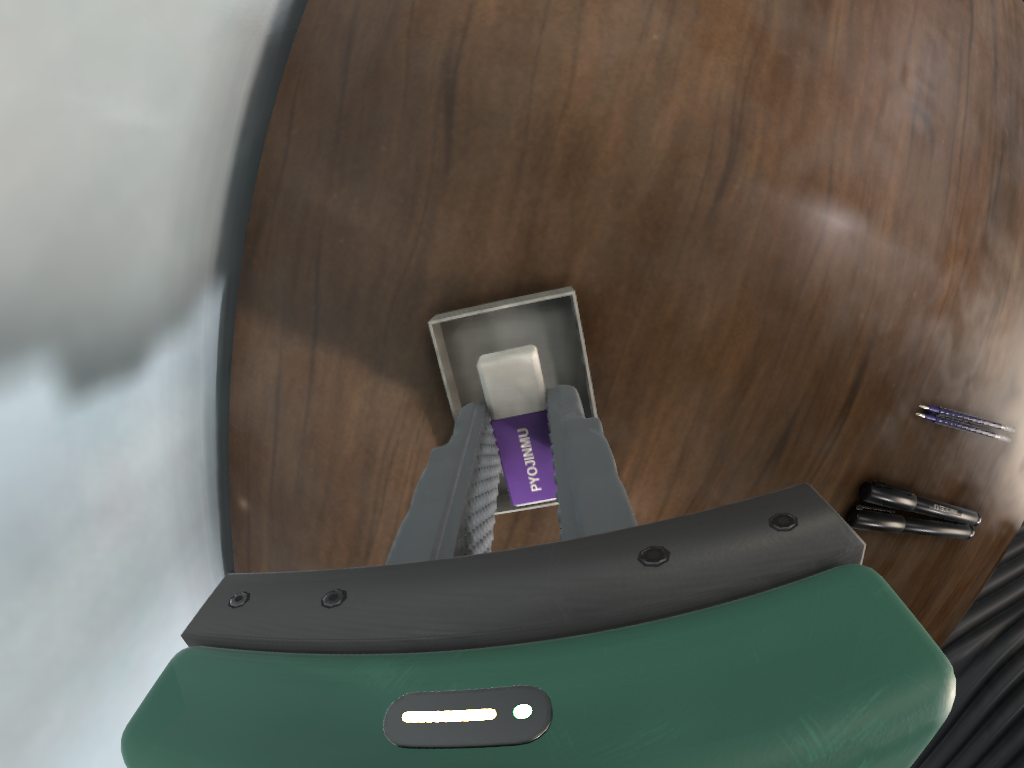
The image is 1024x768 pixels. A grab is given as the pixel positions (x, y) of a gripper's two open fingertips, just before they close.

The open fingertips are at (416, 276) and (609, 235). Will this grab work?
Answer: No

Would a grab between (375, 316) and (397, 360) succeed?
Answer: No

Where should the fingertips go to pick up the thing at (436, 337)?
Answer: [[423, 376], [608, 338]]

